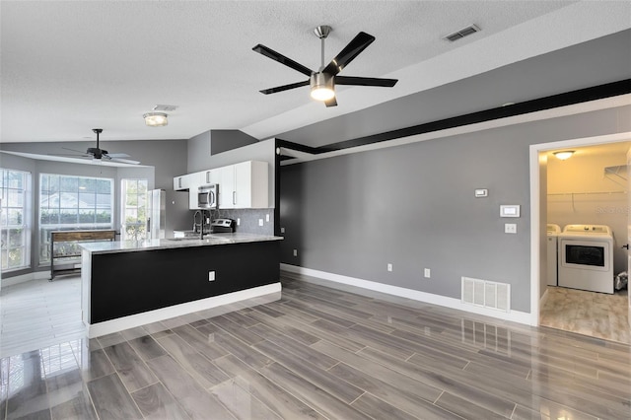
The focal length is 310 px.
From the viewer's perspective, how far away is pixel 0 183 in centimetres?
559

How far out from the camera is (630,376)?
2406 mm

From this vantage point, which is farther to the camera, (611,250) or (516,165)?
(611,250)

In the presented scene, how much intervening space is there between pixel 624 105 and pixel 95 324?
5718 millimetres

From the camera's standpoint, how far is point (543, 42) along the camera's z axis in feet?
10.1

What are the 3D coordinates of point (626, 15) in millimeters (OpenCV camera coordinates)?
(2694, -1686, 2643)

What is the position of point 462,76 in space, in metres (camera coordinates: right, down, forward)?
(1.83, -1.66, 3.79)

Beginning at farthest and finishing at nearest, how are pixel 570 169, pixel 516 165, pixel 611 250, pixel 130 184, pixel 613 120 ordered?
pixel 130 184 → pixel 570 169 → pixel 611 250 → pixel 516 165 → pixel 613 120

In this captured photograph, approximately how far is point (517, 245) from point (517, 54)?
213 centimetres

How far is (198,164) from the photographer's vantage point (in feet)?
22.0

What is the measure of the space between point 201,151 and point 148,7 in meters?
4.58

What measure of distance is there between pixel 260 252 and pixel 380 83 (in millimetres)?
3034

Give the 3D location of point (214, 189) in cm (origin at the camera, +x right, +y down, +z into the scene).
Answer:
(-187, -37, 564)

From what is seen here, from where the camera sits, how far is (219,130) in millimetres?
6285

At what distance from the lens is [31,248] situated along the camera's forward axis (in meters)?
6.12

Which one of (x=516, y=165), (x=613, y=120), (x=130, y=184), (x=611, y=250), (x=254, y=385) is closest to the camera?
(x=254, y=385)

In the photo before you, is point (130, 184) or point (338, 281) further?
point (130, 184)

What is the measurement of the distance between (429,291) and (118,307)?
3927 mm

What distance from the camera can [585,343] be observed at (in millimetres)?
3000

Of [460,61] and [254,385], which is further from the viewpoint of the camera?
[460,61]

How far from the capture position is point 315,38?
283cm

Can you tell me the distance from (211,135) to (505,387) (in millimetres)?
6077

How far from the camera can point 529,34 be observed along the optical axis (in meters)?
2.98
